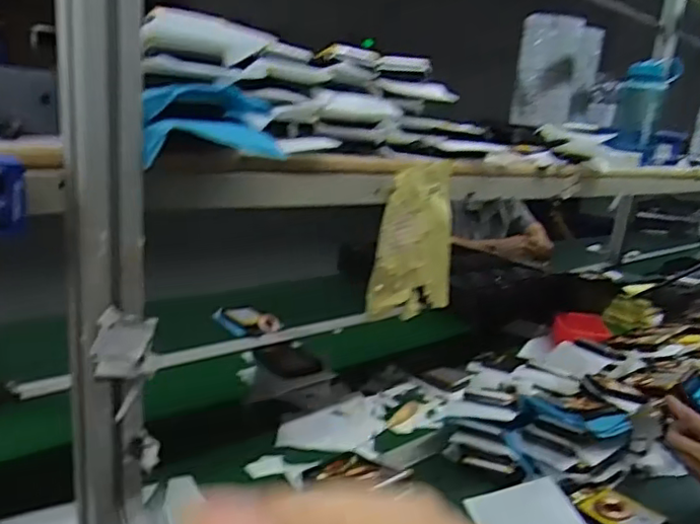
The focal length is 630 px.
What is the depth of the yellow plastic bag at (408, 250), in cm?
75.5
